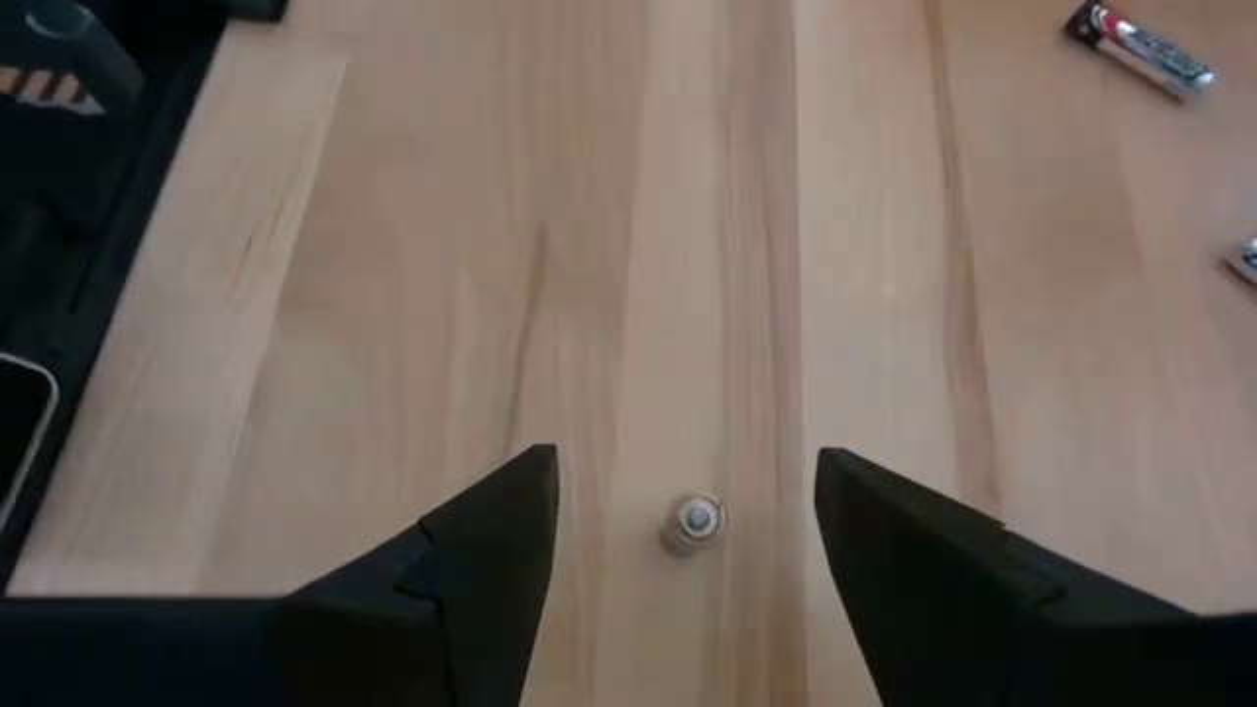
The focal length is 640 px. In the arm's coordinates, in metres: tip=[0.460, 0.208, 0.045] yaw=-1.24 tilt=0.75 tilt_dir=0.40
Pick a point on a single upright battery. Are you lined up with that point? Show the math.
Single upright battery: at (692, 521)
Spot straight below the gripper: (690, 506)
Error right in the picture ≈ 0.000 m
Error up in the picture ≈ -0.003 m
Picture right, in the arm's axes = (cos(yaw), sin(yaw)) = (cos(-1.24), sin(-1.24)) = (0.325, -0.946)
Picture up, in the arm's axes = (-sin(yaw), cos(yaw)) = (0.946, 0.325)
Move = error right × picture right + error up × picture up = 0.000 × (0.325, -0.946) + (-0.003) × (0.946, 0.325) = (-0.003, -0.001) m
Target = tip + move = (0.460, 0.208) + (-0.003, -0.001) = (0.457, 0.207) m
Distance to move = √((-0.003)² + (-0.001)²) = 0.003 m
Lined up (within 0.02 m)? 0.003 < 0.02, so yes
